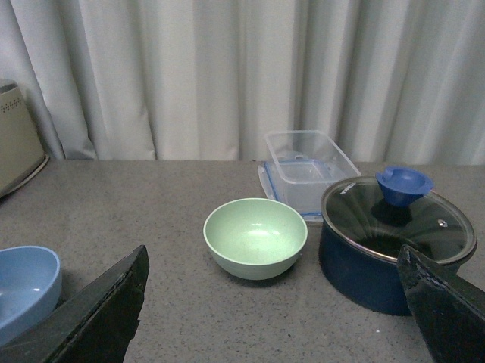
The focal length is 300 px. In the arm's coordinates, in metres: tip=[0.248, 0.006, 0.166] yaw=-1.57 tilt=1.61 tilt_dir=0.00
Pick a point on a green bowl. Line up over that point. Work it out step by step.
Green bowl: pixel (255, 236)
Going straight down, the gripper lands: below the image
Error right in the image ≈ 0.005 m
Error up in the image ≈ 0.288 m
Image right, in the arm's axes = (cos(yaw), sin(yaw)) = (cos(-1.57), sin(-1.57)) = (0.001, -1.000)
Image up, in the arm's axes = (-sin(yaw), cos(yaw)) = (1.000, 0.001)
Move = error right × image right + error up × image up = 0.005 × (0.001, -1.000) + 0.288 × (1.000, 0.001) = (0.288, -0.005) m
Target = tip + move = (0.248, 0.006) + (0.288, -0.005) = (0.536, 0.001) m
Distance to move = √(0.288² + (-0.005)²) = 0.288 m
Lined up to begin with (within 0.02 m)? 0.288 ≥ 0.02, so no
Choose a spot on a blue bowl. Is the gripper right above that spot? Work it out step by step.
Blue bowl: pixel (31, 280)
Going straight down, the gripper lands: below the image
Error right in the image ≈ -0.279 m
Error up in the image ≈ 0.198 m
Image right, in the arm's axes = (cos(yaw), sin(yaw)) = (cos(-1.57), sin(-1.57)) = (0.001, -1.000)
Image up, in the arm's axes = (-sin(yaw), cos(yaw)) = (1.000, 0.001)
Move = error right × image right + error up × image up = -0.279 × (0.001, -1.000) + 0.198 × (1.000, 0.001) = (0.198, 0.279) m
Target = tip + move = (0.248, 0.006) + (0.198, 0.279) = (0.446, 0.285) m
Distance to move = √(0.198² + 0.279²) = 0.342 m
Lined up (within 0.02 m)? 0.342 ≥ 0.02, so no
